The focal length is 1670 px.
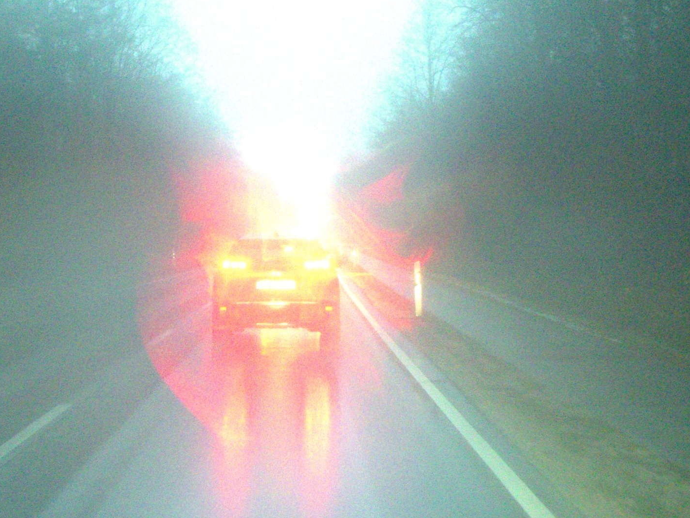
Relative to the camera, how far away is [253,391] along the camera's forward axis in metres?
21.6

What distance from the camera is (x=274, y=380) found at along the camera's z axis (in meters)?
21.8

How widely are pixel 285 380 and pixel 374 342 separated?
1.26 metres

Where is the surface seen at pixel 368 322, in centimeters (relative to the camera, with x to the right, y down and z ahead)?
(30, 82, 2163)

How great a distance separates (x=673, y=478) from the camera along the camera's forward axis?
436 inches

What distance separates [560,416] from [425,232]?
1798cm

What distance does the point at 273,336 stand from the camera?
2171 cm

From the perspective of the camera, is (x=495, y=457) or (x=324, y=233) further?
(x=324, y=233)

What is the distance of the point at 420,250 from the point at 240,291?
10834mm

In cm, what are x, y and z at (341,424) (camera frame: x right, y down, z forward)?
(-5, 213, 2166)

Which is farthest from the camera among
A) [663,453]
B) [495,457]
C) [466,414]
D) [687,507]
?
[466,414]

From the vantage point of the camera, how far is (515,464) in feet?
36.4

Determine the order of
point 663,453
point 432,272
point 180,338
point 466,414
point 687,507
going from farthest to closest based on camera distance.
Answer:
point 432,272, point 180,338, point 466,414, point 663,453, point 687,507

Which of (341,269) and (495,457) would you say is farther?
(341,269)

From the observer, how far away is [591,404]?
1546cm

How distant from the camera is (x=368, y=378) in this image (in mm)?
21570

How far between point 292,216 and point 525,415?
7.72m

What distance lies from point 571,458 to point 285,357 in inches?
395

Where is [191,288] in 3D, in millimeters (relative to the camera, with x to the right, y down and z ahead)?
(-1987, 379, 21608)

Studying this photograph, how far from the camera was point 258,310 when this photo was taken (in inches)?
850

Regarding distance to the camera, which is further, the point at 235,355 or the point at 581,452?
the point at 235,355

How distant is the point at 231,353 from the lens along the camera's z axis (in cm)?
2162

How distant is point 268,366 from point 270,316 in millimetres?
640
